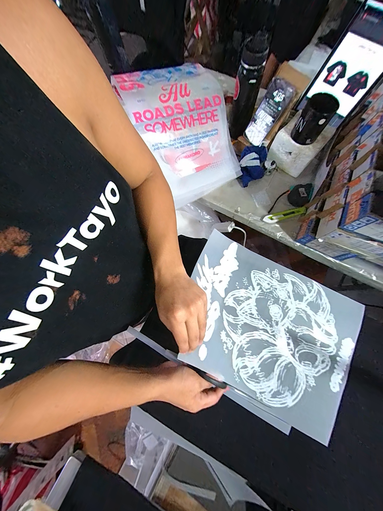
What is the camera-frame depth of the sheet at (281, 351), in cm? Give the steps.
Edge pixels: (191, 277), (351, 360)
Real size across the view: about 37.8 cm
Size in pixels = sqrt((351 - 191)^2 + (360 - 277)^2) = 180 px
Focal length: about 170 px
Depth = focal length * real size / size in pixels = 170 * 37.8 / 180 = 35.7 cm
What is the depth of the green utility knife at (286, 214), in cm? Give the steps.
Edge pixels: (262, 221), (306, 210)
Real size across the view: about 15.5 cm
Size in pixels = sqrt((306 - 262)^2 + (221 - 210)^2) = 45 px
Depth = focal length * real size / size in pixels = 170 * 15.5 / 45 = 58.6 cm
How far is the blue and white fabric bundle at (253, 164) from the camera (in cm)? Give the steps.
Edge pixels: (247, 145), (246, 187)
Real size across the view: about 14.8 cm
Size in pixels = sqrt((247 - 246)^2 + (187 - 145)^2) = 42 px
Depth = focal length * real size / size in pixels = 170 * 14.8 / 42 = 59.9 cm
